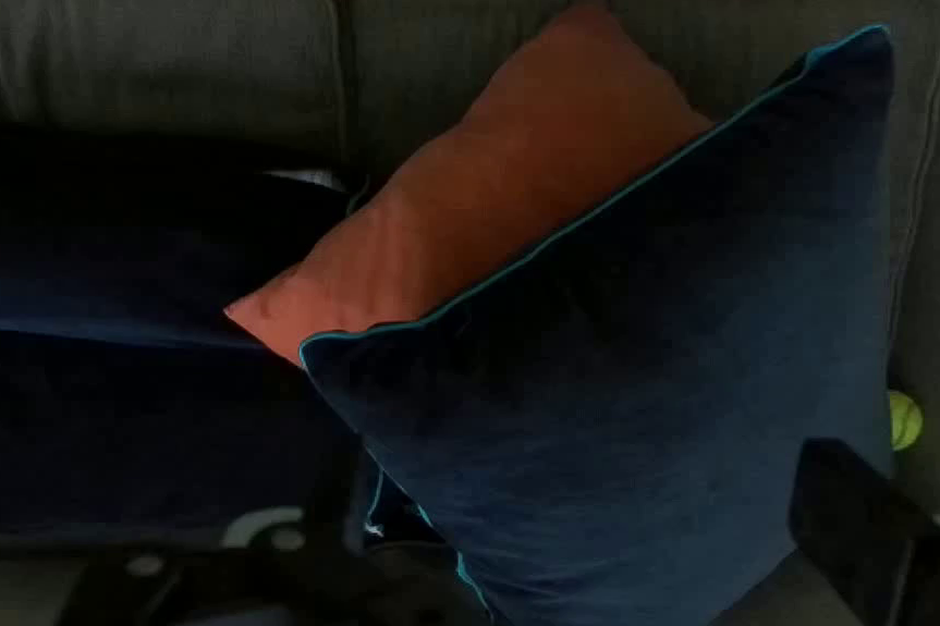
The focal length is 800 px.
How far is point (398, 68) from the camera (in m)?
0.702
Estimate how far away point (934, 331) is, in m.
0.768
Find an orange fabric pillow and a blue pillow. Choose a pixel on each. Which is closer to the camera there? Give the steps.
Orange fabric pillow: at (581, 117), depth ≈ 61.8 cm
Blue pillow: at (586, 410), depth ≈ 49.5 cm
Comparison: 49.5 < 61.8
Closer: blue pillow
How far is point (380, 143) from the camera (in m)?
0.724
